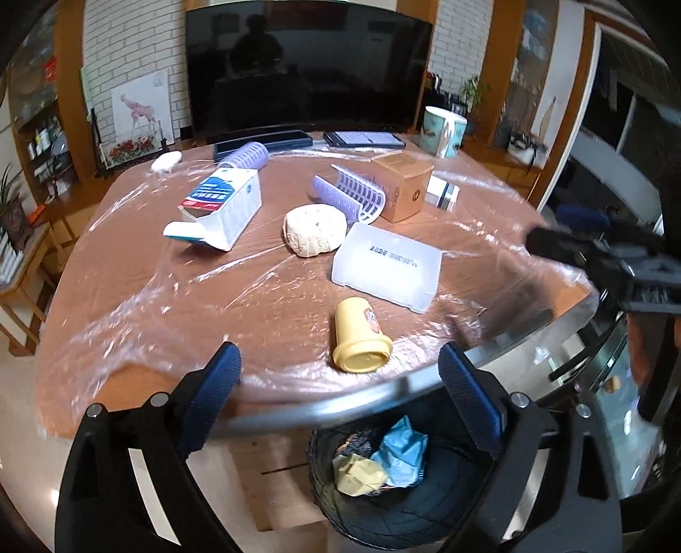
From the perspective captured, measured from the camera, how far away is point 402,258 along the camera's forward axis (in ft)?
0.650

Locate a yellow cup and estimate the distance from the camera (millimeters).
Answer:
[360,336], 143 millimeters

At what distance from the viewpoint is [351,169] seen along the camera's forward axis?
346mm

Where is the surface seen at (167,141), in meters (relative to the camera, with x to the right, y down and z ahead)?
(-1.045, -0.838, 1.195)

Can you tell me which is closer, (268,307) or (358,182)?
(268,307)

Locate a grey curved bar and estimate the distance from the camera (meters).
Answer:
(298,415), 0.123 meters

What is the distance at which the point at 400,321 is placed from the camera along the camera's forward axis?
0.190m

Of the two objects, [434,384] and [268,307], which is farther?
[268,307]

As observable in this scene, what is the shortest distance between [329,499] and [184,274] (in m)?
0.299

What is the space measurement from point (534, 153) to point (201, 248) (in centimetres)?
239.5

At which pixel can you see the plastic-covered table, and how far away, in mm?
[128,298], 174 mm

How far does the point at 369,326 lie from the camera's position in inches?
5.95

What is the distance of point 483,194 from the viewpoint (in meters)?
0.350

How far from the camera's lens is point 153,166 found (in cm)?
31.2

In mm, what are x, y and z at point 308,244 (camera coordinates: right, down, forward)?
(-24, -28, 211)

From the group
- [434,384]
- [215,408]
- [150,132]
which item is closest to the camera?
[215,408]

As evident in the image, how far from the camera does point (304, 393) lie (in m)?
0.149

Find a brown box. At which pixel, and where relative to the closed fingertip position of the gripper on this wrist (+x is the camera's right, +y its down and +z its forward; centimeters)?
[402,189], offset (6.3, -12.0, 10.8)

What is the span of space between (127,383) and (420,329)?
22.2cm

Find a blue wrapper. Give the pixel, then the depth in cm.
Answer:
(402, 455), 33.7 cm

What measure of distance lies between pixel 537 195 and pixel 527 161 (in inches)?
17.83

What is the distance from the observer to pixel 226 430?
4.42 inches

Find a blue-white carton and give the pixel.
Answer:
[221,204]
